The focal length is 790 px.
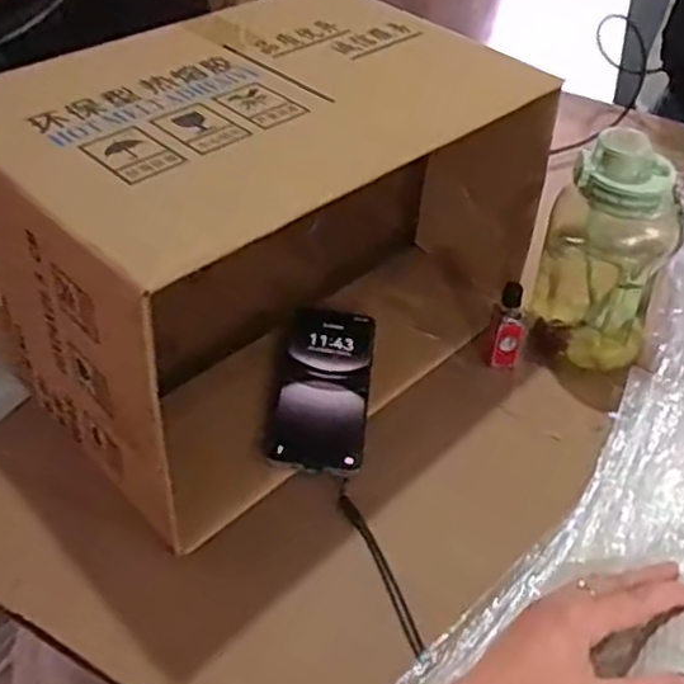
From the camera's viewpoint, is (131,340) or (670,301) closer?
(131,340)

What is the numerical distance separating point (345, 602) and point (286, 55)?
0.421 meters

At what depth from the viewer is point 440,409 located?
0.668m

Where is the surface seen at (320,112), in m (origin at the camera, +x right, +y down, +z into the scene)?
(-0.015, -0.166, 0.562)

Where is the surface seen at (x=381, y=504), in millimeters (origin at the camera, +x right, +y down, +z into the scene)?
(31, 124, 615)

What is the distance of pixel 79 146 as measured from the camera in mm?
506

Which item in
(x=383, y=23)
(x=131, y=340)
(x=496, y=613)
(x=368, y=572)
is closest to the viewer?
(x=131, y=340)

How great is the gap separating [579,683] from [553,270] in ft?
1.156

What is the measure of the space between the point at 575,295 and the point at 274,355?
0.982 ft

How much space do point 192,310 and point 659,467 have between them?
0.359 m

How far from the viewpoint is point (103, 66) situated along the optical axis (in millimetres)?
604

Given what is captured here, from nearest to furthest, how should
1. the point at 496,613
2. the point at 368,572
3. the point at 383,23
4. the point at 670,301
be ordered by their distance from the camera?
the point at 496,613, the point at 368,572, the point at 383,23, the point at 670,301

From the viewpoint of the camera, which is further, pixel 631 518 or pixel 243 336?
pixel 243 336

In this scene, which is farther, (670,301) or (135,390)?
(670,301)

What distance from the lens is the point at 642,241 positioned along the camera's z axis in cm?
63.3

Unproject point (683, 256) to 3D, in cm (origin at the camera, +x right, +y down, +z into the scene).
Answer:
(36.9, -9.2, 82.6)

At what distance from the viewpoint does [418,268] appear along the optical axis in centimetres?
80.3

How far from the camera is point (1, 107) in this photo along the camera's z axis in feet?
1.712

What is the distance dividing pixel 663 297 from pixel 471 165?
0.791ft

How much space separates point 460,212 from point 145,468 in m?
0.404

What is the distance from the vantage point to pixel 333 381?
66.9 centimetres

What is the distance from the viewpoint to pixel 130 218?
49.0 centimetres

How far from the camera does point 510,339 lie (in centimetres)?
69.7
